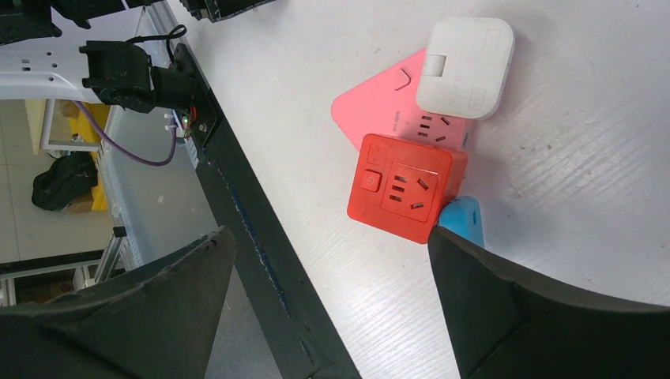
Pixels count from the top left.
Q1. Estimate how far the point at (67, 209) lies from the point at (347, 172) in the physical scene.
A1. 322.2 centimetres

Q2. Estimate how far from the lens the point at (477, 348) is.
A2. 10.0 centimetres

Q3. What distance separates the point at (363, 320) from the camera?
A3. 34.8 centimetres

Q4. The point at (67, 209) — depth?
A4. 272.7 centimetres

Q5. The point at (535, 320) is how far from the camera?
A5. 7.1 centimetres

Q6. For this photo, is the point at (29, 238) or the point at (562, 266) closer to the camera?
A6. The point at (562, 266)

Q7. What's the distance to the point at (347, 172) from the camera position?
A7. 35.6 centimetres

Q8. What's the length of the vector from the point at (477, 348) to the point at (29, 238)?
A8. 333.1 centimetres

